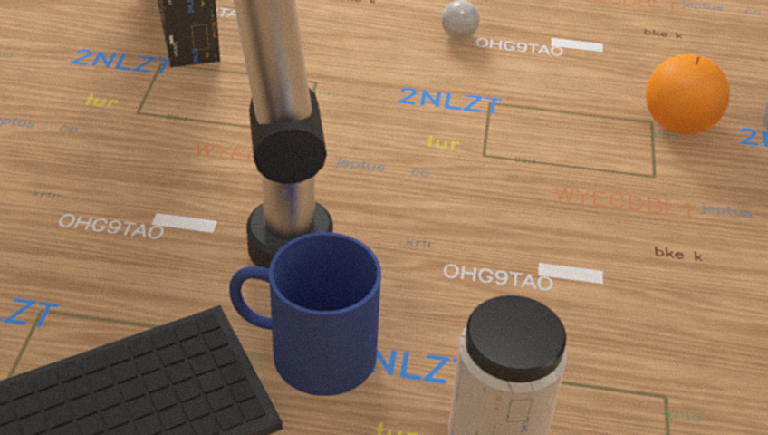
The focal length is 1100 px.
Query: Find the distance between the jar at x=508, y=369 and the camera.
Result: 73.6 cm
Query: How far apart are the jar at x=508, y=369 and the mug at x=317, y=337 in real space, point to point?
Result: 15.7 cm
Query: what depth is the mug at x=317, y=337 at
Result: 81.8 cm
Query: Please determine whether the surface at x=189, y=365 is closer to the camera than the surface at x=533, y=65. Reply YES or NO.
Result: YES
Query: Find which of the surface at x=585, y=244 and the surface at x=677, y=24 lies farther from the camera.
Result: The surface at x=677, y=24
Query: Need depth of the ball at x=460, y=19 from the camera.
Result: 119.2 cm
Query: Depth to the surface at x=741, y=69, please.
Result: 120.4 cm
